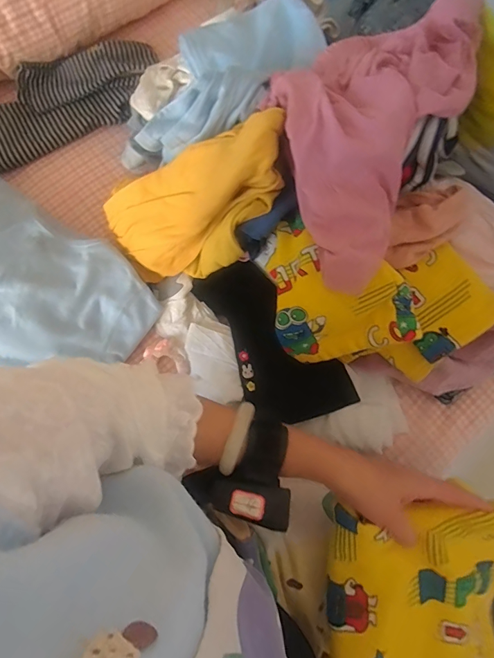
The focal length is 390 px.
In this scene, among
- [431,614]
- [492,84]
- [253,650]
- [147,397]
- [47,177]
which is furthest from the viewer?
[47,177]

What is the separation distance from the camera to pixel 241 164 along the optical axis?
386 millimetres

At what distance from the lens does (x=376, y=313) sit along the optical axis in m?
0.425

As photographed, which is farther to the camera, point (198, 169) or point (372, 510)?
point (198, 169)

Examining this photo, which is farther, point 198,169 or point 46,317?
point 46,317

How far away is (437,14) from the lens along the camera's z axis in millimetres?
398

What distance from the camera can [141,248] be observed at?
501 mm

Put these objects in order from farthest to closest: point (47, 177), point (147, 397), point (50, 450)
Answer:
point (47, 177) → point (147, 397) → point (50, 450)

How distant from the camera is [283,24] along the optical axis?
1.588 feet

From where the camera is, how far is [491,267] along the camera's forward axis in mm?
462

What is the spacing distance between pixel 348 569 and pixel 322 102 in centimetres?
43.7

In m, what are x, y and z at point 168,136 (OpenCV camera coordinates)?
(-0.091, -0.223, 0.444)

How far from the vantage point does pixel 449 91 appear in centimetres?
37.3

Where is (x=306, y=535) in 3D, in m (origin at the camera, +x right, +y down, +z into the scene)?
(0.062, 0.218, 0.428)

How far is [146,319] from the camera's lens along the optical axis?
51.3cm

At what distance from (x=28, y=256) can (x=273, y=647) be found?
47.6 cm

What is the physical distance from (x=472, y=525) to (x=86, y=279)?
49.4 cm

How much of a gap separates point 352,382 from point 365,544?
0.621 feet

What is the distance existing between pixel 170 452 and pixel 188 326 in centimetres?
22.4

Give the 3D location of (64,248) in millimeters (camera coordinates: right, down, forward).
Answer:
(-242, -108, 510)

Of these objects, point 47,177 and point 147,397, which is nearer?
point 147,397

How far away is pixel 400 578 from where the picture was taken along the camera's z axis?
1.222ft

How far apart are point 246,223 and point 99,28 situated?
486 mm
